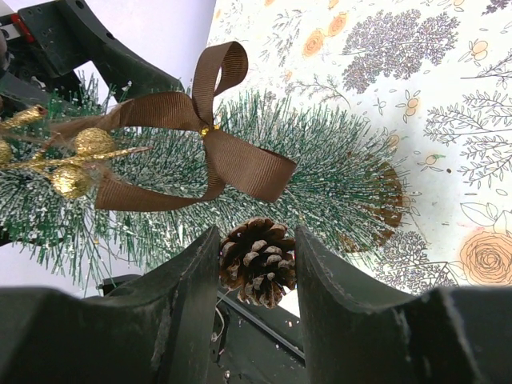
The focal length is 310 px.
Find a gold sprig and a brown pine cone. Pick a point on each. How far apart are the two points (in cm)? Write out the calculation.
Gold sprig: pixel (76, 157), depth ≈ 12.2 cm
Brown pine cone: pixel (257, 260), depth ≈ 13.9 cm
Gap in the image plane ≈ 8.3 cm
Depth gap = 13.9 - 12.2 = 1.7 cm
Straight-line distance = √(gap in the image plane² + depth gap²) = √(8.3² + 1.7²) = 8.5 cm
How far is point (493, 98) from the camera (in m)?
0.230
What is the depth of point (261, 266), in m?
0.139
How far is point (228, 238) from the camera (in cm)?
14.2
